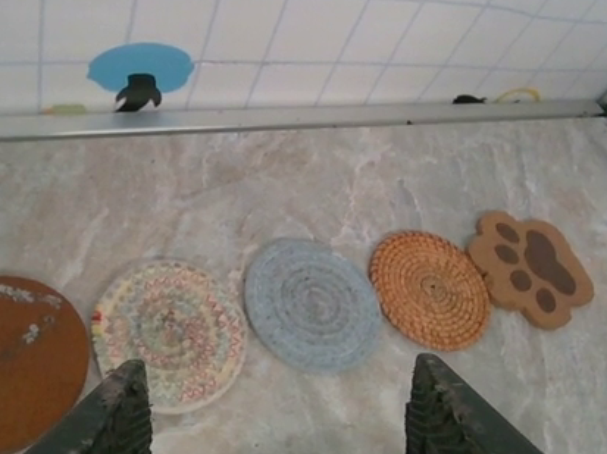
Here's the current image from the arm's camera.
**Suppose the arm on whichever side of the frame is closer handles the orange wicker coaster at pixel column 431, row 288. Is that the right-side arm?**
Yes

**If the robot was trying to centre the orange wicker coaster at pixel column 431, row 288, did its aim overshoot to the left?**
Yes

